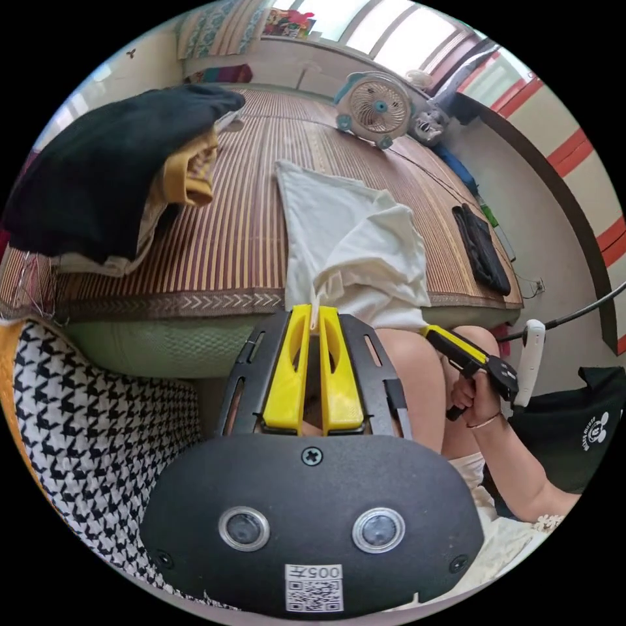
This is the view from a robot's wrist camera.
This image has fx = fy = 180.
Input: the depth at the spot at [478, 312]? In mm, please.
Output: 436 millimetres
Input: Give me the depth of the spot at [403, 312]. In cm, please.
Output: 29.6 centimetres
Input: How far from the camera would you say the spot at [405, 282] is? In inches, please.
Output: 11.9 inches
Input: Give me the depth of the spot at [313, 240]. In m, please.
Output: 0.268 metres
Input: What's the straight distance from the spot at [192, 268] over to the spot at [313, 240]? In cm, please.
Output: 17.9 centimetres
